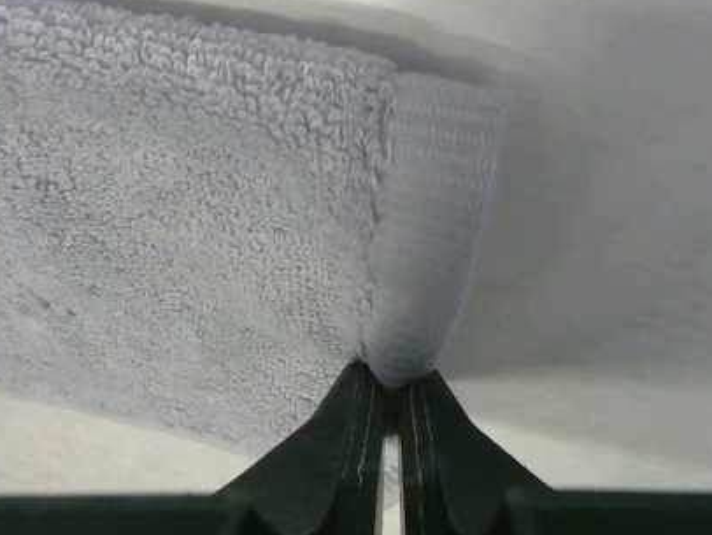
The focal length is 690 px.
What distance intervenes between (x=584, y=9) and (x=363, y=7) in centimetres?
2.8

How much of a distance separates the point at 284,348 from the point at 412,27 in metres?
0.078

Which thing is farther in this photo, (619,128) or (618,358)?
(618,358)

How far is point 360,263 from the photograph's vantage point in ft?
0.401

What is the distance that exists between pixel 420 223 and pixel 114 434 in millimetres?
139

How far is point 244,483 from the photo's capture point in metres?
0.083

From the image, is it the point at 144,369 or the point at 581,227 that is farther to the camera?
the point at 144,369

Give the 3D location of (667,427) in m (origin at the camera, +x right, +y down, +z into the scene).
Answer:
(0.067, 0.034, 0.144)

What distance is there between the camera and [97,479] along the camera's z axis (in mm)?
244

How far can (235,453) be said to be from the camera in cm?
19.6

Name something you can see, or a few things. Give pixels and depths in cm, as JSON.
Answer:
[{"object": "hem", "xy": [425, 234], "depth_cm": 11.3}]

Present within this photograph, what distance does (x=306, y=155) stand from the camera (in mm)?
107

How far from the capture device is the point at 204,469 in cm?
21.2

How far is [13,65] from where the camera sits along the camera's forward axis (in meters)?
0.108

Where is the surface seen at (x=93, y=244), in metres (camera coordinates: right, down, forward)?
(-0.051, -0.004, 0.137)

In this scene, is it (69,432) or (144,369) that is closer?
(144,369)

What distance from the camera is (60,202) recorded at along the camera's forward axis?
0.130m

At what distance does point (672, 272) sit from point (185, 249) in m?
0.087
